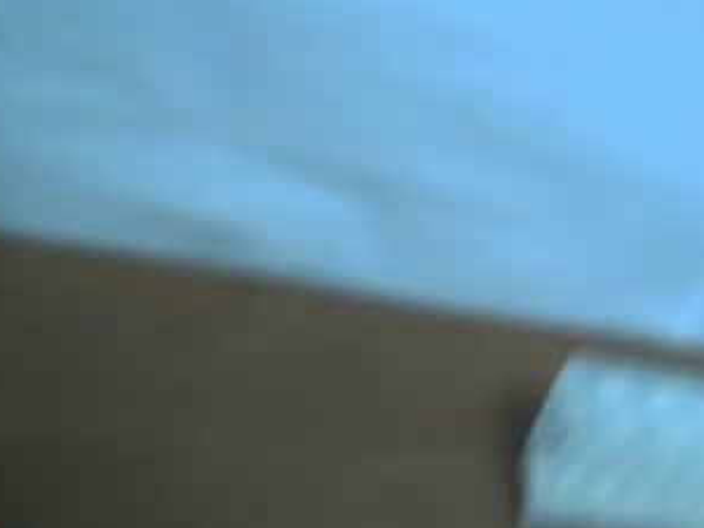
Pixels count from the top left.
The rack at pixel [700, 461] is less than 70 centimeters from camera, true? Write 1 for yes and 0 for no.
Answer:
1
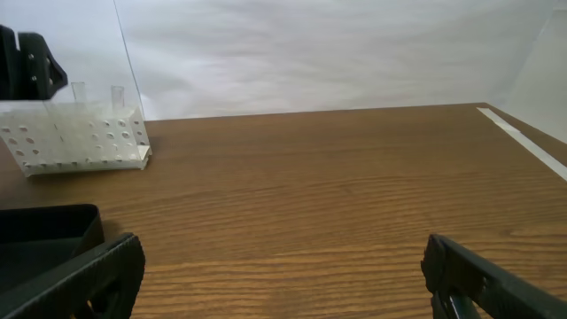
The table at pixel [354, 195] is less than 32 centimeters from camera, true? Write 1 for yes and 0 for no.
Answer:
0
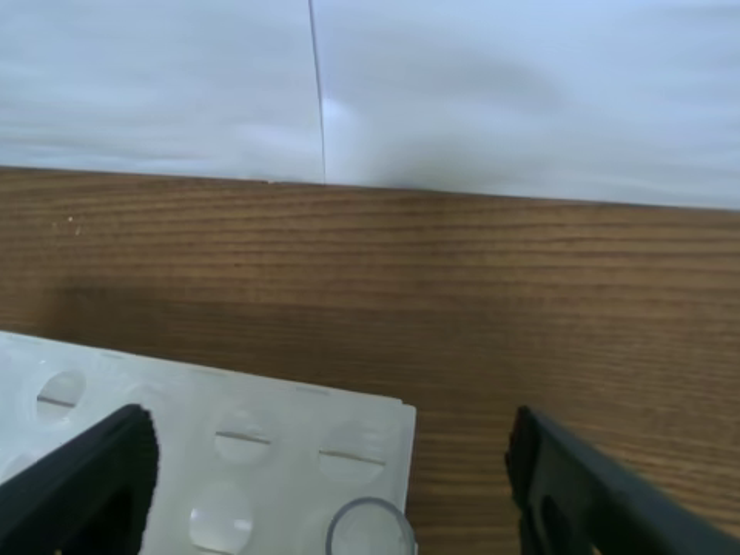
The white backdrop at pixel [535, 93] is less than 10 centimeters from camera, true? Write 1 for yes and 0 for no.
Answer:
0
